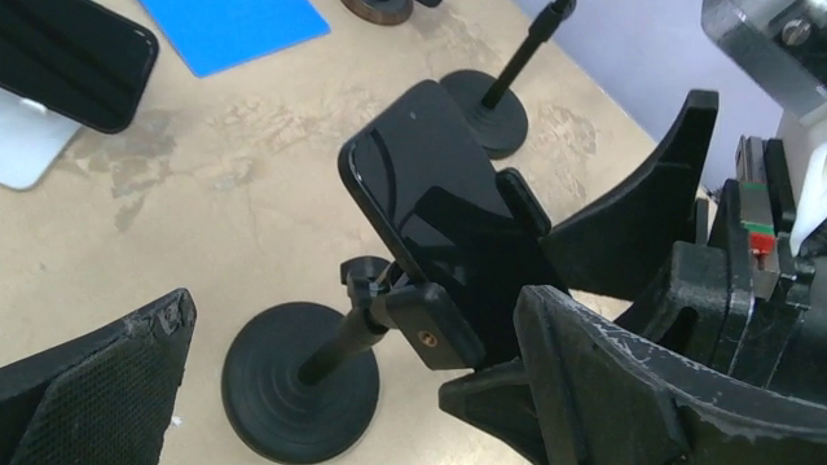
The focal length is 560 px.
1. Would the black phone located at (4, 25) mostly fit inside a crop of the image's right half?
no
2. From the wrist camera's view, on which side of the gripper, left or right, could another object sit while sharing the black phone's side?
left
